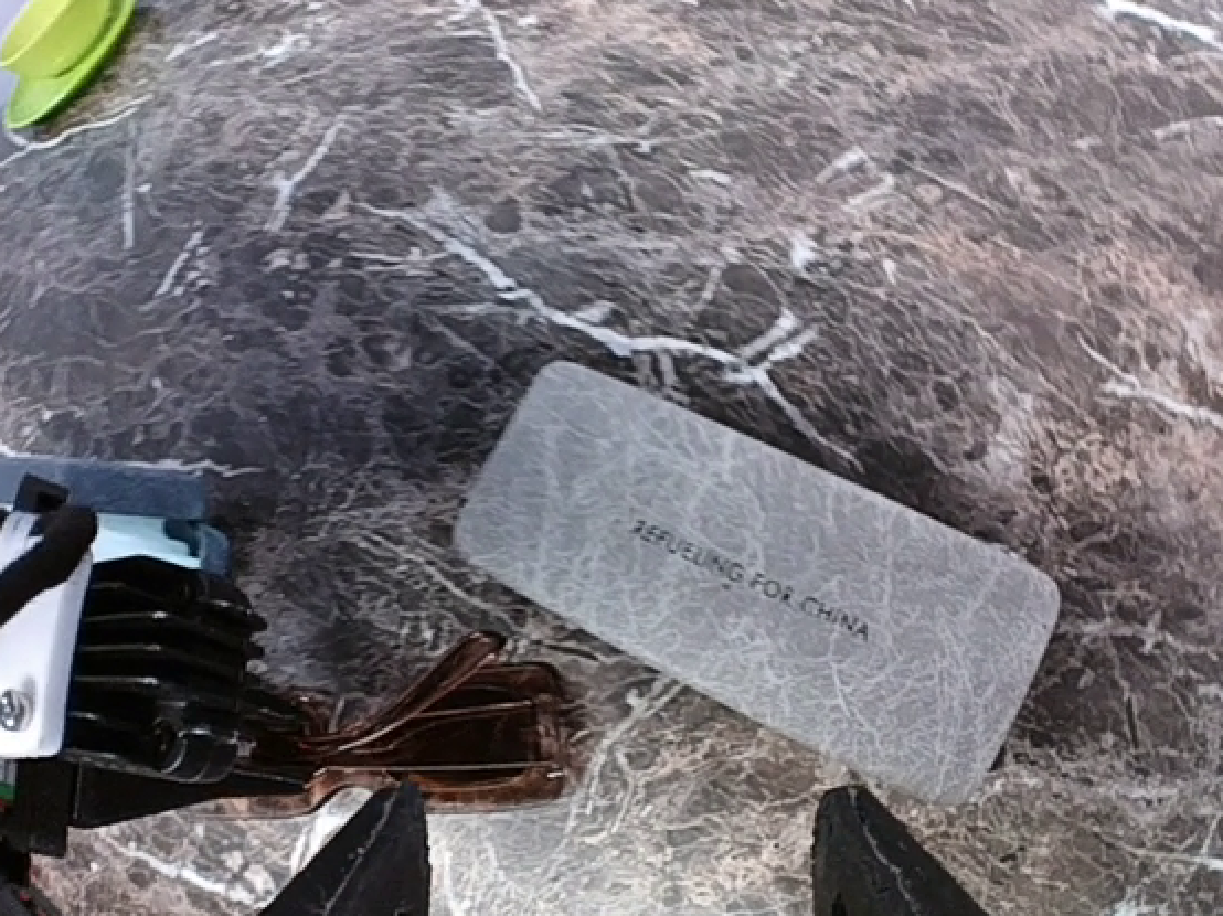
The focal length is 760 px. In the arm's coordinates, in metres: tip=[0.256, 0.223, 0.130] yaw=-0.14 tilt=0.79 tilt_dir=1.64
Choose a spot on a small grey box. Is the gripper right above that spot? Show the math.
Small grey box: at (875, 634)
Spot straight below the gripper: (710, 750)
Offset right in the picture ≈ 0.046 m
Offset up in the picture ≈ 0.031 m
Picture right, in the arm's axes = (cos(yaw), sin(yaw)) = (cos(-0.14), sin(-0.14)) = (0.990, -0.140)
Picture up, in the arm's axes = (-sin(yaw), cos(yaw)) = (0.140, 0.990)
Move = offset right * picture right + offset up * picture up = 0.046 * (0.990, -0.140) + 0.031 * (0.140, 0.990) = (0.050, 0.024) m
Goal = tip + move = (0.256, 0.223) + (0.050, 0.024) = (0.306, 0.247) m
Distance to move = sqrt(0.050^2 + 0.024^2) = 0.055 m
Lined up (within 0.02 m)? 0.055 >= 0.02, so no
